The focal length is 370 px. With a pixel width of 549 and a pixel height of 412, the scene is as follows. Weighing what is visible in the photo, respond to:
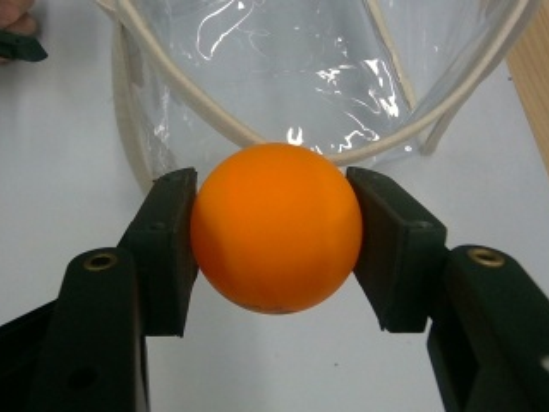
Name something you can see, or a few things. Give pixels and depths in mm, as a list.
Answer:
- orange ball (273, 229): 84 mm

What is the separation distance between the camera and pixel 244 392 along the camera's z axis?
0.288 m

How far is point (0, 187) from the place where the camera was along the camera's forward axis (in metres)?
0.326

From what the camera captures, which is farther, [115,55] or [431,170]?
[431,170]

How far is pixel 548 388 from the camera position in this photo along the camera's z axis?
48 mm

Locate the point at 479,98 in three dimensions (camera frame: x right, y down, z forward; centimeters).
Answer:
(17.9, -9.4, 34.1)

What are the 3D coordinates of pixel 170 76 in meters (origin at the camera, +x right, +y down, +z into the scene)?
(-0.035, -0.043, 0.122)

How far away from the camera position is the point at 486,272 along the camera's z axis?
0.071 m

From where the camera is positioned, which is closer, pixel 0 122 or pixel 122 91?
pixel 122 91

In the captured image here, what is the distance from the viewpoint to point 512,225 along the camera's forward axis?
315mm

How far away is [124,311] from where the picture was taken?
0.058 meters

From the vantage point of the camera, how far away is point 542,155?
348 millimetres

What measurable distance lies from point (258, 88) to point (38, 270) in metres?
0.255

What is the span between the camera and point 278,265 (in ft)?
0.275

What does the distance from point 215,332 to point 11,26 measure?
32.2 centimetres

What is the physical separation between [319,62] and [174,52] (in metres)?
0.141

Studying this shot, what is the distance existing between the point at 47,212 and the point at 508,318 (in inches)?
14.02

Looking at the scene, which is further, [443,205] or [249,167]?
[443,205]
